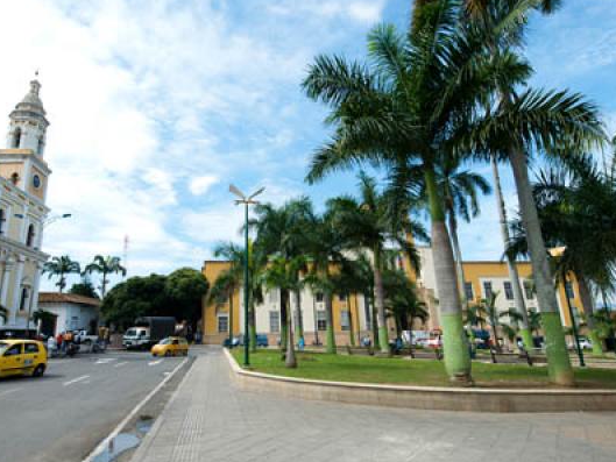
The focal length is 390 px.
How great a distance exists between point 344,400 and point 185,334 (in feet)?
150

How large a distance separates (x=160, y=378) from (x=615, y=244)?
1578cm

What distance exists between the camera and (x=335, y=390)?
9.93 metres

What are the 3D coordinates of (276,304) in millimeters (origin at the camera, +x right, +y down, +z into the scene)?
(-4556, 9801, 51939)

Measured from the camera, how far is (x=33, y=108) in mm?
36463

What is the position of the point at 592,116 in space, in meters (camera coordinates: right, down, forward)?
(6.58, -2.70, 10.41)

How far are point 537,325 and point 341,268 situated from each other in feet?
108

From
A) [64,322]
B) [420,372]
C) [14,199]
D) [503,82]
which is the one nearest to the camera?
[503,82]

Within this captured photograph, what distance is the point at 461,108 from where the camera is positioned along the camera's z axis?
38.3 ft

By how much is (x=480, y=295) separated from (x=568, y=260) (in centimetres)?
4611

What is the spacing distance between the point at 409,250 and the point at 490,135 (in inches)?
601

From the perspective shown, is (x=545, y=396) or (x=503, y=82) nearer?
(x=545, y=396)

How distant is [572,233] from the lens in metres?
12.9

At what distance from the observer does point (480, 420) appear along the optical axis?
26.5 ft

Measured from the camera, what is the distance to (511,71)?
35.5 ft

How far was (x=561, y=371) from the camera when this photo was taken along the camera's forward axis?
34.0ft

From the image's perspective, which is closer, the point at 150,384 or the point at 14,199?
the point at 150,384

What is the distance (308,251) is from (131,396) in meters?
14.9

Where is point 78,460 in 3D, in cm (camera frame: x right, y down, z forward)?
(-337, 337, 529)

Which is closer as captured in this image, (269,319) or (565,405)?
(565,405)

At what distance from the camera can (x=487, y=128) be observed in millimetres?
10853

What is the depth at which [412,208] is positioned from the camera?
60.5ft

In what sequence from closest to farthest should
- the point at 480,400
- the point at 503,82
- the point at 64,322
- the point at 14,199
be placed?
the point at 480,400 → the point at 503,82 → the point at 14,199 → the point at 64,322
